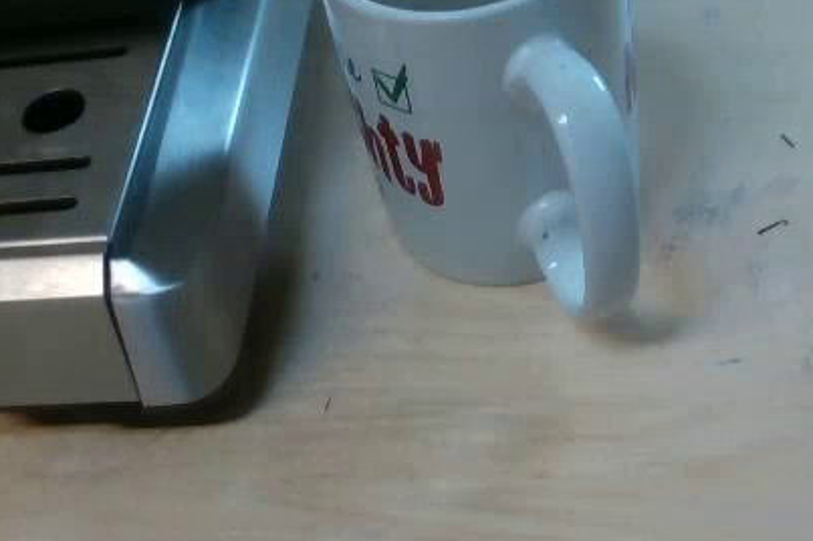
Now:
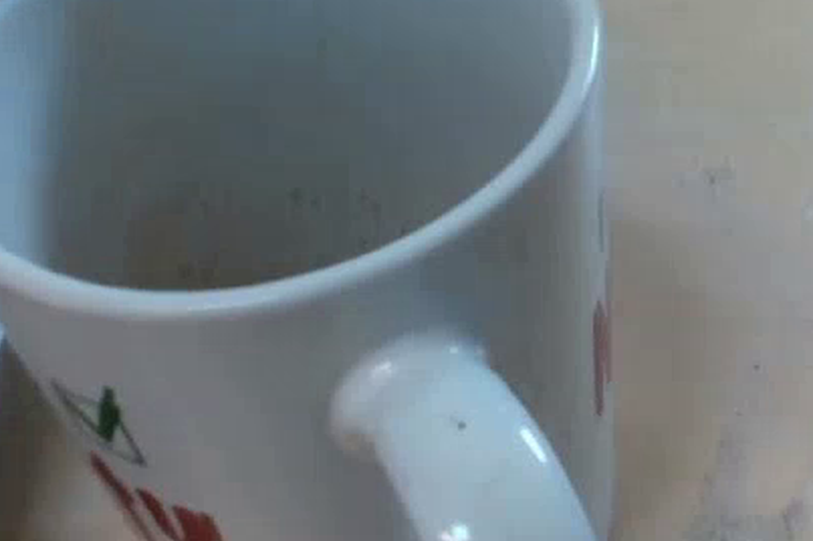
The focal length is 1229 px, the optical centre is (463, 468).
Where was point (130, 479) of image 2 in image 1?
[400, 126]
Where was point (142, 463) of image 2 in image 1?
[410, 113]
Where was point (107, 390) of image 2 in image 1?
[403, 66]
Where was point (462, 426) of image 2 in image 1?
[565, 68]
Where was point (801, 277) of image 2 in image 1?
[756, 70]
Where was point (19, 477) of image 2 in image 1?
[297, 186]
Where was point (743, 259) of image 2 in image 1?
[723, 61]
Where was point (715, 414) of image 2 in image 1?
[699, 143]
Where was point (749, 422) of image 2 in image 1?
[718, 147]
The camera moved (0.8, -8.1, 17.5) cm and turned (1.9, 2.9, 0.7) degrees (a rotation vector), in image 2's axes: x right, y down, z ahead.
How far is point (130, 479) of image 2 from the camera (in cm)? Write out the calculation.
Same point in image 1: (400, 126)
Lens distortion: small
With the camera's turn undone = (400, 126) rotated by (-1.9, -2.9, -0.7) degrees = (334, 169)
Disparity in y = 169 - 479 = -310 px
Pixels from centre = 169 - 468 = -299 px
Depth = (focal length * move down - pixels from centre * move ahead) / disparity = (1229 * (-8.1) - (-299) * 17.5) / (-310) = (-9954.9 - (-5232.5)) / (-310) = -4722.4 / (-310) = 15.2 cm
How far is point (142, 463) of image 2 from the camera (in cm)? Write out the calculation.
Same point in image 1: (410, 113)
Lens distortion: small
With the camera's turn undone = (410, 113) rotated by (-1.9, -2.9, -0.7) degrees = (344, 157)
Disparity in y = 157 - 463 = -306 px
Pixels from centre = 157 - 468 = -311 px
Depth = (focal length * move down - pixels from centre * move ahead) / disparity = (1229 * (-8.1) - (-311) * 17.5) / (-306) = (-9954.9 - (-5442.5)) / (-306) = -4512.4 / (-306) = 14.7 cm
